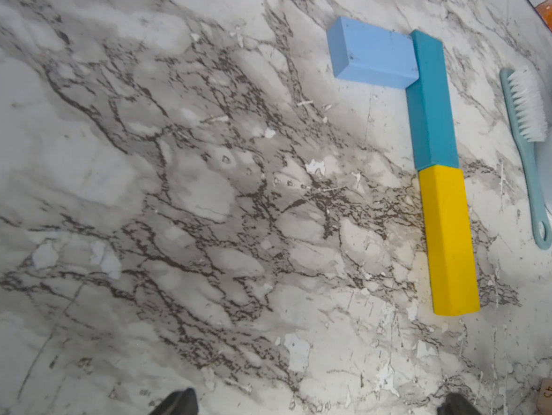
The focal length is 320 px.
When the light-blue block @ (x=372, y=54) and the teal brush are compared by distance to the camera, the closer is the light-blue block.
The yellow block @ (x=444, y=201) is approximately 0.030 meters in width.
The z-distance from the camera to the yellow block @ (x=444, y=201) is 0.203 meters.
